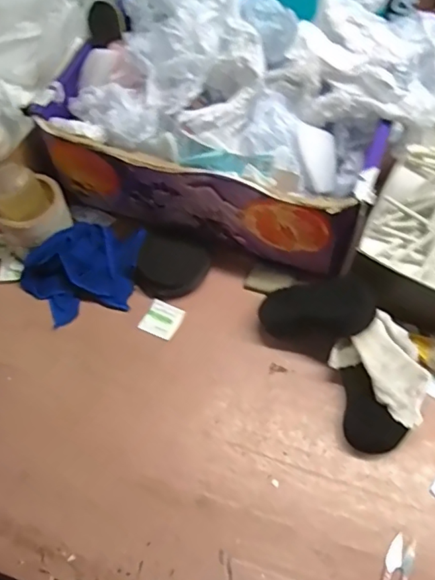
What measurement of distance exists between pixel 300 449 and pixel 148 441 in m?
0.166

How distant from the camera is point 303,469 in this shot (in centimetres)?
55.0

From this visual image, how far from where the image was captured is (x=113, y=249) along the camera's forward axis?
2.226ft

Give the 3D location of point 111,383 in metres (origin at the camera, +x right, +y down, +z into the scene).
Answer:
(-0.126, 0.113, 0.613)

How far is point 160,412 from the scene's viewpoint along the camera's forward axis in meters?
0.590

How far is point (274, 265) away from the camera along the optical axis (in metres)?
0.677

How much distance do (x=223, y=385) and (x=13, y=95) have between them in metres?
0.457

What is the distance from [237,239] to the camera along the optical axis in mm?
674

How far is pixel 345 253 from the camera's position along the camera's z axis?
60.3cm

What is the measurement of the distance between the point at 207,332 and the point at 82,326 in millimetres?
157

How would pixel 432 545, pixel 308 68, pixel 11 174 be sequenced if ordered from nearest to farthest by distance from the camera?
pixel 432 545 < pixel 308 68 < pixel 11 174

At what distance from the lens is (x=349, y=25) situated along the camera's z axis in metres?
0.613

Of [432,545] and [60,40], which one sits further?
[60,40]

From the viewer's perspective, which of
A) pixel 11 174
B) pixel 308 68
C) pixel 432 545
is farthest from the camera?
pixel 11 174

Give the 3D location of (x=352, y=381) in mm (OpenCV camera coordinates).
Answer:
(146, 102, 573)

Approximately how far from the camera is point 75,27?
672mm

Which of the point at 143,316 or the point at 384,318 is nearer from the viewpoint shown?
the point at 384,318

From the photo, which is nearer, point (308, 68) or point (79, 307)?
point (308, 68)

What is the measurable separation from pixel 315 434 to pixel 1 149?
1.499ft

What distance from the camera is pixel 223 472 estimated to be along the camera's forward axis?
54.8 cm

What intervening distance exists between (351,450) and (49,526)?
1.073ft

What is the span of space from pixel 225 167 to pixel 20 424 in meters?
0.372

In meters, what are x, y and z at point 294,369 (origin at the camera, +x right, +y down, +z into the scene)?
(0.089, 0.095, 0.609)
